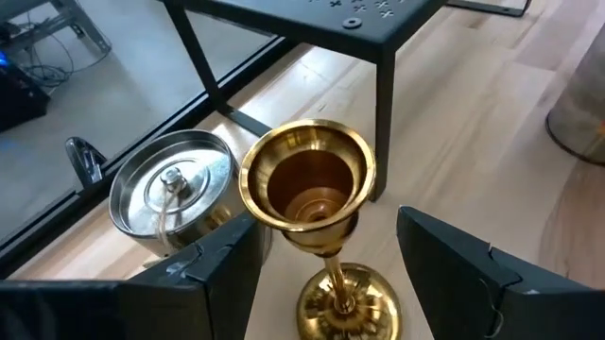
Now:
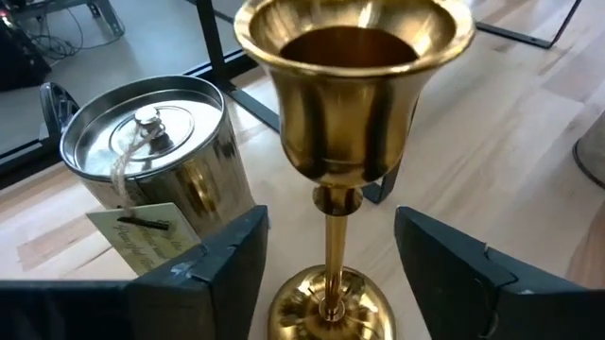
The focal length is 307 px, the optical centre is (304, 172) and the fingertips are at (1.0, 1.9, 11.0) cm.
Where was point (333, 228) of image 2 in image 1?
[330, 264]
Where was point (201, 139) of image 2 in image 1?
[218, 187]
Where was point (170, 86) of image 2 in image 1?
[180, 139]
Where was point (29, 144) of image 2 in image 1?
[70, 197]
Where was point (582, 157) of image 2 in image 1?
[553, 128]
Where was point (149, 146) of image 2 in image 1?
[177, 199]
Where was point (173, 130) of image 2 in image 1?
[193, 180]
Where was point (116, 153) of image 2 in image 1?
[154, 211]
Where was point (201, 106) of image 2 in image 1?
[210, 153]
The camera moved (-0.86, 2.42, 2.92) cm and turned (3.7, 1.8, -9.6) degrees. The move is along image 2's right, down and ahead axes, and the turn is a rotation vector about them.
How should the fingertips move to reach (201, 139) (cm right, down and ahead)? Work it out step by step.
Match in image 1: (218, 187)
Lens distortion: small
Corrected for the turn = (218, 187) rotated by (-3.7, -1.8, 9.6) degrees = (204, 192)
Parallax in y = 192 - 139 = 53 px
Pixels from centre = 192 - 172 = 20 px
Depth = (focal length * move down - pixels from centre * move ahead) / parallax = (307 * 2.42 - 20 * 2.92) / 53 = (742.94 - 58.4) / 53 = 684.54 / 53 = 12.9 cm
Right of the camera = (x - centre x) * depth / focal length = (201 - 304) * 12.9 / 307 = -4.3 cm
Down from the camera = (y - centre y) * depth / focal length = (139 - 172) * 12.9 / 307 = -1.4 cm
Offset = (right, down, depth) - fingertips = (-4.3, -1.4, 12.9) - (1.0, 1.9, 11.0) = (-5.3, -3.3, 1.9) cm
Would the fingertips close on that exact spot? no
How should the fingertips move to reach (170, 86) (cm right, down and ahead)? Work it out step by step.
Match in image 1: (180, 139)
Lens distortion: small
Corrected for the turn = (180, 139) rotated by (-3.7, -1.8, 9.6) degrees = (175, 137)
Parallax in y = 137 - 86 = 51 px
Pixels from centre = 137 - 172 = -35 px
Depth = (focal length * move down - pixels from centre * move ahead) / parallax = (307 * 2.42 - (-35) * 2.92) / 51 = (742.94 - (-102.2)) / 51 = 845.14 / 51 = 16.6 cm
Right of the camera = (x - centre x) * depth / focal length = (170 - 304) * 16.6 / 307 = -7.2 cm
Down from the camera = (y - centre y) * depth / focal length = (86 - 172) * 16.6 / 307 = -4.7 cm
Offset = (right, down, depth) - fingertips = (-7.2, -4.7, 16.6) - (1.0, 1.9, 11.0) = (-8.2, -6.6, 5.6) cm
Would the fingertips close on that exact spot? no
